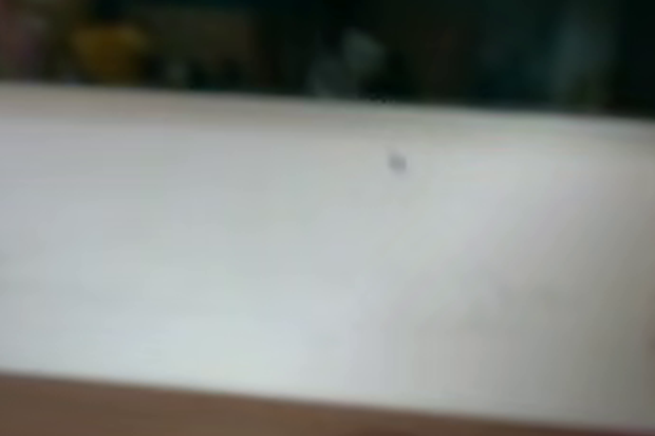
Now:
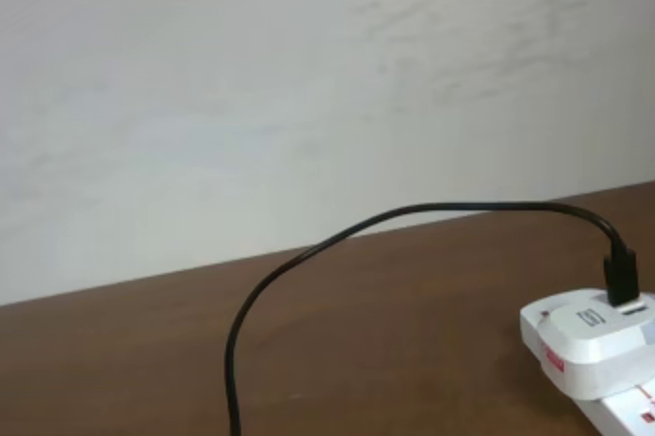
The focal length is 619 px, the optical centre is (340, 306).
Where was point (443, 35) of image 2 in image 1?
[434, 294]
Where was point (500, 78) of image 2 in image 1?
[463, 331]
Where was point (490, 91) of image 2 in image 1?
[455, 337]
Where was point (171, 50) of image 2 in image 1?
[250, 247]
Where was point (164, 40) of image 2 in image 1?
[248, 240]
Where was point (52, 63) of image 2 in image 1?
[162, 228]
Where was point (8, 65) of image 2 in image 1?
[130, 219]
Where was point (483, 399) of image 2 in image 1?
out of view
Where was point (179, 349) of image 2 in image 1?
out of view
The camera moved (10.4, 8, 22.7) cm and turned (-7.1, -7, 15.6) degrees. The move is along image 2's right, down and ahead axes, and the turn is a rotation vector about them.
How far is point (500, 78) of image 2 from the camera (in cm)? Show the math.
Same point in image 1: (463, 331)
Lens distortion: small
Corrected for the turn = (463, 331) rotated by (7.1, 7, -15.6) degrees = (536, 209)
Shift in y = 209 - 78 = 131 px
Pixels from centre = 209 - 306 = -97 px
Depth = (focal length * move down - pixels from centre * move ahead) / shift = (619 * 8 - (-97) * 22.7) / 131 = (4952 - (-2201.9)) / 131 = 7153.9 / 131 = 54.6 cm
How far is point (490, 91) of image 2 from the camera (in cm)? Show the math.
Same point in image 1: (455, 337)
Lens distortion: small
Corrected for the turn = (455, 337) rotated by (7.1, 7, -15.6) degrees = (529, 217)
Shift in y = 217 - 91 = 126 px
Pixels from centre = 217 - 306 = -89 px
Depth = (focal length * move down - pixels from centre * move ahead) / shift = (619 * 8 - (-89) * 22.7) / 126 = (4952 - (-2020.3)) / 126 = 6972.3 / 126 = 55.3 cm
